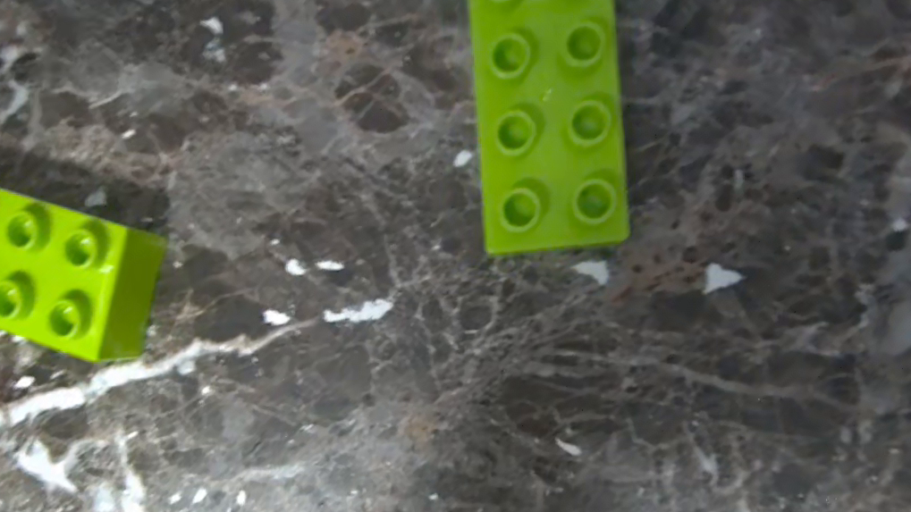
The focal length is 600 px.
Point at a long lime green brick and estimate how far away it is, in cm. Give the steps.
Pixel: (17, 264)
Edges: (0, 330), (38, 201)
Apparent span = √((38 − 0)² + (330 − 201)²) = 134 px
Real span ≈ 3.1 cm
Distance = focal length × real span / apparent span = 600 × 3.1 / 134 = 13.9 cm
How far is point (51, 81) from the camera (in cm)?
16.8
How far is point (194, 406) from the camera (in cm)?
16.2
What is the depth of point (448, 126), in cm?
15.0
